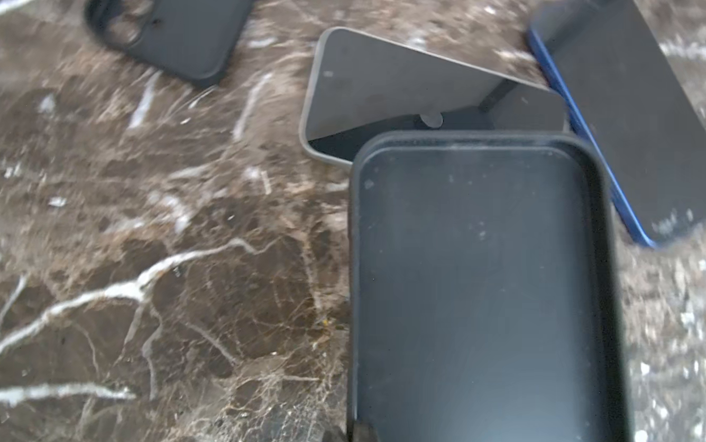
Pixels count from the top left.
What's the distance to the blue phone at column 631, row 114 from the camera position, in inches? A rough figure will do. That's 8 in.
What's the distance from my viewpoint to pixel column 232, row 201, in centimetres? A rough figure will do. About 19 cm from the camera.
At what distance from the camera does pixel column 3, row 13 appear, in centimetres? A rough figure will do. 19 cm, roughly.
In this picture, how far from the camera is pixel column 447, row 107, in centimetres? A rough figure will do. The camera is 20 cm from pixel column 447, row 107.
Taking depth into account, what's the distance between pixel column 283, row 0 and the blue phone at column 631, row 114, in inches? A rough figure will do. 8 in
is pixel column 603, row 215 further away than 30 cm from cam no
